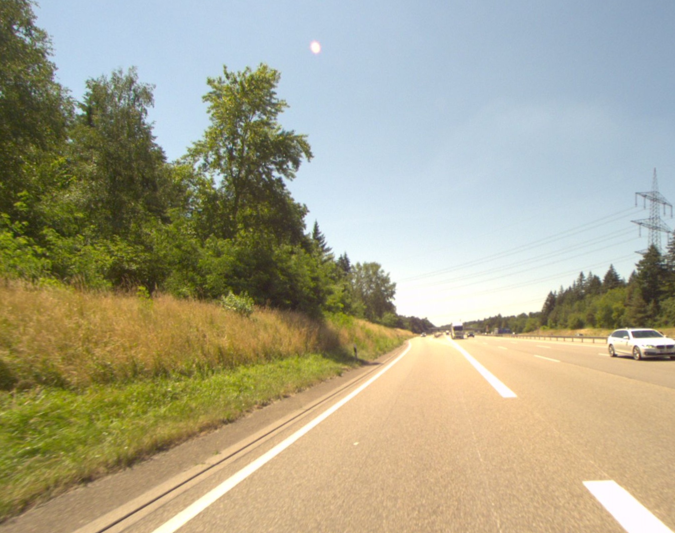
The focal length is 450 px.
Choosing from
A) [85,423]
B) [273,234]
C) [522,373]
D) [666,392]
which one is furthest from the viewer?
[273,234]

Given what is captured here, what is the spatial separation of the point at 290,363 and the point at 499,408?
8.91 metres

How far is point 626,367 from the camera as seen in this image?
1607 cm

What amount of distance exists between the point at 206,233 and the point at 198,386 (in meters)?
18.8

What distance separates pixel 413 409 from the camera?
365 inches

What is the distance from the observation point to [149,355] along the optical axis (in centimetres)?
1034

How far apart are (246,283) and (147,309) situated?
12795 mm

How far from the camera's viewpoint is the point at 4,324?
8.43 m

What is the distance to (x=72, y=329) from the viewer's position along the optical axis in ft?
31.5

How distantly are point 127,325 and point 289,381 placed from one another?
4616 mm

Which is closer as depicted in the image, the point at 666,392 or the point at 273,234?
the point at 666,392

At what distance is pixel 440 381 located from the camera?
47.7 ft

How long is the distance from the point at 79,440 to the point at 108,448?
42 cm

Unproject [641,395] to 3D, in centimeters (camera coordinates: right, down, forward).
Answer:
(727, 300, 943)

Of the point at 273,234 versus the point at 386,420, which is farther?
the point at 273,234

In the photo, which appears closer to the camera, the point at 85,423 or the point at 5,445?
the point at 5,445

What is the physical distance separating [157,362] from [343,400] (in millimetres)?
4196

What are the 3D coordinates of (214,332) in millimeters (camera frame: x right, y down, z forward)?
(-3669, 2154, 15045)

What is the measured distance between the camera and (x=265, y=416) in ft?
30.3

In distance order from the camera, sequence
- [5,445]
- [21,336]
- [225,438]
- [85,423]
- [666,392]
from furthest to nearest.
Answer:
[666,392]
[21,336]
[225,438]
[85,423]
[5,445]

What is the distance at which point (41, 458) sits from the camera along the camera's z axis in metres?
5.63

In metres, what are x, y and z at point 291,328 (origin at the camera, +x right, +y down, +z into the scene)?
(-1.95, 2.97, 21.78)

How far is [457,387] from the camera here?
1258 centimetres
